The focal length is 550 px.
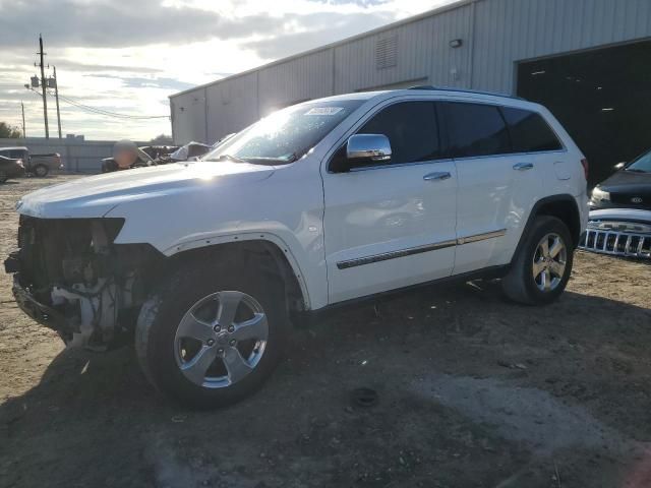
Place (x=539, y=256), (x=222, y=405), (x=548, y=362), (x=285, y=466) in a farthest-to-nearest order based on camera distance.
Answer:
(x=539, y=256), (x=548, y=362), (x=222, y=405), (x=285, y=466)

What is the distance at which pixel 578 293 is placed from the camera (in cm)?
575

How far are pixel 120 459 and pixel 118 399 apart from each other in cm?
67

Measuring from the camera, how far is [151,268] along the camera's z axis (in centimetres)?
311

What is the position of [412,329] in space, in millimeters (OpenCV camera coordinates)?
(728, 719, 4598)

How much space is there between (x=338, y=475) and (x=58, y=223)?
6.83 feet

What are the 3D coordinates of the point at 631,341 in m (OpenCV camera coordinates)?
(2.43, 0.77, 4.38)

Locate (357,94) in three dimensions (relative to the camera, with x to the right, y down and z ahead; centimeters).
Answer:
(25, -117, 428)

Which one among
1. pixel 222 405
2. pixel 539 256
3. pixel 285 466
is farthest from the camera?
pixel 539 256

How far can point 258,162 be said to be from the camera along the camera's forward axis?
3.64m

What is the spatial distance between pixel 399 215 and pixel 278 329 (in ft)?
3.89

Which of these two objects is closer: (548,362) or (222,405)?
(222,405)

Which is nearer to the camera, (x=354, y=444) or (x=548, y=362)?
(x=354, y=444)

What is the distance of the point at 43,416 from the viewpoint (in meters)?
3.21

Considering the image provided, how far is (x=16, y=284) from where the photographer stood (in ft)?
11.4

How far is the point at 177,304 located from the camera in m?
2.96

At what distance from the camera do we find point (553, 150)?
5.11m

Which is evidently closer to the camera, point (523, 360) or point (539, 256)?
point (523, 360)

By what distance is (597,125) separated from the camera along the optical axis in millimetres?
20609

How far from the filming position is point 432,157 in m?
4.18

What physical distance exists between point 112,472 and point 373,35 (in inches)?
676

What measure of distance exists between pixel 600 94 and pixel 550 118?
1685cm

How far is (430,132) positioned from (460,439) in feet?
7.59
